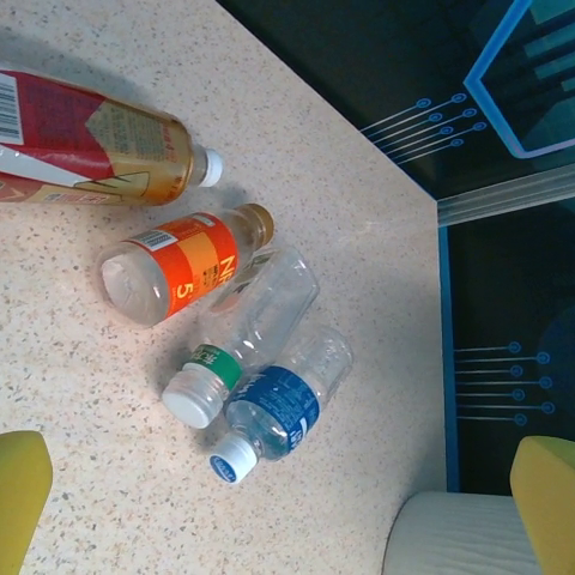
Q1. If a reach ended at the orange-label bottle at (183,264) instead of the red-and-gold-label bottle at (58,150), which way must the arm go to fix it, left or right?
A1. Left

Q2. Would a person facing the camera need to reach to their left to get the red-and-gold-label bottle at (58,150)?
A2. No

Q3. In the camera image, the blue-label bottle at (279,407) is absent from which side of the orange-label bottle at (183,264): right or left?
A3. Left

